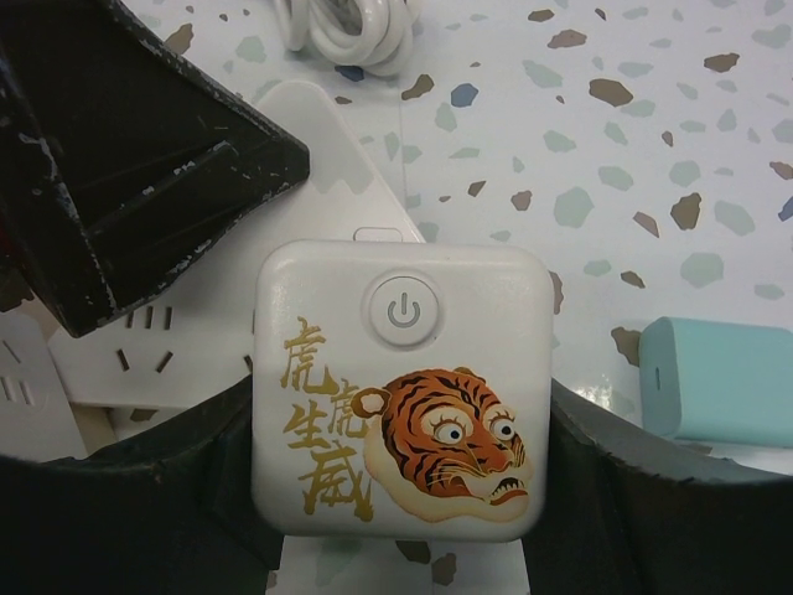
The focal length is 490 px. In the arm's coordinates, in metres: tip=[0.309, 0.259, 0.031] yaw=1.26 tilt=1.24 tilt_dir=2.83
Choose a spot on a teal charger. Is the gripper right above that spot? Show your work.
Teal charger: at (725, 378)
Where the gripper would land: (401, 363)
Offset right in the picture ≈ 0.106 m
Offset up in the picture ≈ -0.004 m
Picture right, in the arm's axes = (cos(yaw), sin(yaw)) = (cos(1.26), sin(1.26)) = (0.306, 0.952)
Picture up, in the arm's axes = (-sin(yaw), cos(yaw)) = (-0.952, 0.306)
Move = offset right × picture right + offset up × picture up = 0.106 × (0.306, 0.952) + (-0.004) × (-0.952, 0.306) = (0.036, 0.100) m
Target = tip + move = (0.309, 0.259) + (0.036, 0.100) = (0.345, 0.359) m
Distance to move = √(0.036² + 0.100²) = 0.106 m
Lined up (within 0.02 m)? 0.106 ≥ 0.02, so no
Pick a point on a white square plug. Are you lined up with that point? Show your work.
White square plug: at (404, 391)
Where the gripper would land: (401, 363)
Offset right in the picture ≈ 0.002 m
Offset up in the picture ≈ -0.019 m
Picture right, in the arm's axes = (cos(yaw), sin(yaw)) = (cos(1.26), sin(1.26)) = (0.306, 0.952)
Picture up, in the arm's axes = (-sin(yaw), cos(yaw)) = (-0.952, 0.306)
Move = offset right × picture right + offset up × picture up = 0.002 × (0.306, 0.952) + (-0.019) × (-0.952, 0.306) = (0.019, -0.004) m
Target = tip + move = (0.309, 0.259) + (0.019, -0.004) = (0.328, 0.255) m
Distance to move = √(0.019² + (-0.004)²) = 0.019 m
Lined up (within 0.02 m)? 0.019 < 0.02, so yes
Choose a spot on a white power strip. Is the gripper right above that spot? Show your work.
White power strip: at (143, 360)
Where the gripper would land: (401, 363)
Offset right in the picture ≈ -0.083 m
Offset up in the picture ≈ 0.002 m
Picture right, in the arm's axes = (cos(yaw), sin(yaw)) = (cos(1.26), sin(1.26)) = (0.306, 0.952)
Picture up, in the arm's axes = (-sin(yaw), cos(yaw)) = (-0.952, 0.306)
Move = offset right × picture right + offset up × picture up = -0.083 × (0.306, 0.952) + 0.002 × (-0.952, 0.306) = (-0.027, -0.078) m
Target = tip + move = (0.309, 0.259) + (-0.027, -0.078) = (0.282, 0.181) m
Distance to move = √((-0.027)² + (-0.078)²) = 0.083 m
Lined up (within 0.02 m)? 0.083 ≥ 0.02, so no
